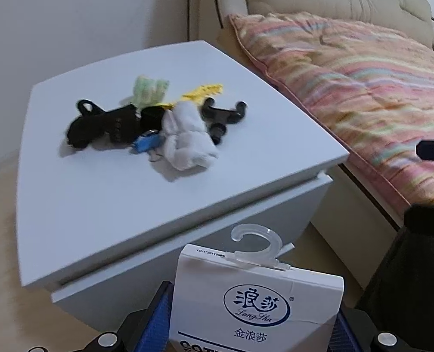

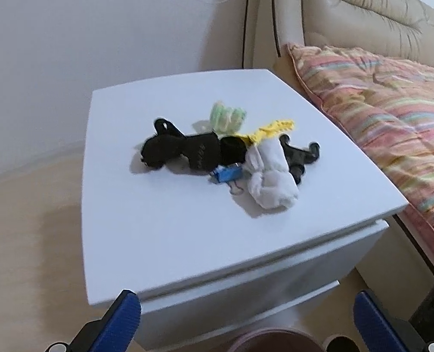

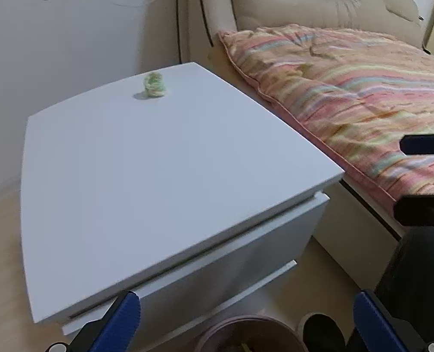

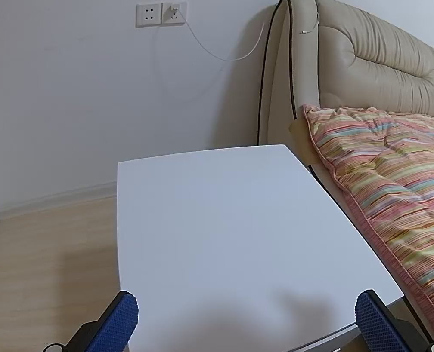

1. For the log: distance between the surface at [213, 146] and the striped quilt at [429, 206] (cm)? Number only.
86.6
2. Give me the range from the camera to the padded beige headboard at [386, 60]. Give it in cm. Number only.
80.5
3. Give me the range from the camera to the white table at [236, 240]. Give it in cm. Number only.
33.8
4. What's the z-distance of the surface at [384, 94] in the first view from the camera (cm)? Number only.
52.5
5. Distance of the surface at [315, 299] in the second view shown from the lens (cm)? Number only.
41.7
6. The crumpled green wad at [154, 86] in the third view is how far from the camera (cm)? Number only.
38.4
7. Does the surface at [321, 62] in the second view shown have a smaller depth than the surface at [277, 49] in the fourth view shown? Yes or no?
Yes
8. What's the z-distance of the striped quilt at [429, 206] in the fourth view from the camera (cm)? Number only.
50.5
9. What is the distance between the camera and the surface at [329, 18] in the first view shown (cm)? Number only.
76.9
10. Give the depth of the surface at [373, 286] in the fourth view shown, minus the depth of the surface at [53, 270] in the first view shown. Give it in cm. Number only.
11.3
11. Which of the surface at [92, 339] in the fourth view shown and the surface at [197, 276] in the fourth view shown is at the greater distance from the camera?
surface at [197, 276] in the fourth view shown
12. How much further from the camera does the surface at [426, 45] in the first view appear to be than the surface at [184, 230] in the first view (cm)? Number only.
92.6
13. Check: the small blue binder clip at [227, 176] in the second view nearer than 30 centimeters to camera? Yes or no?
Yes
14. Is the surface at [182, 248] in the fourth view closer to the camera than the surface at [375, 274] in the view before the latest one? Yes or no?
Yes
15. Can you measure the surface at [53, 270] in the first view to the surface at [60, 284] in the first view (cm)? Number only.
4.6
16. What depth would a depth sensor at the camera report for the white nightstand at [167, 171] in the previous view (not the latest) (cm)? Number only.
27.5
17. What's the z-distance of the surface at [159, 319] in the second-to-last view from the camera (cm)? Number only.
27.2
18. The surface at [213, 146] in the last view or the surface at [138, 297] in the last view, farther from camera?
surface at [213, 146] in the last view
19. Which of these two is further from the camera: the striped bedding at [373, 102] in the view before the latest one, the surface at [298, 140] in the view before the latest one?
striped bedding at [373, 102] in the view before the latest one
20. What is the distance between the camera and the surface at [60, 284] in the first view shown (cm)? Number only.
19.7
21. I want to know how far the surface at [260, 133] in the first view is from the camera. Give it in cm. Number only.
28.4
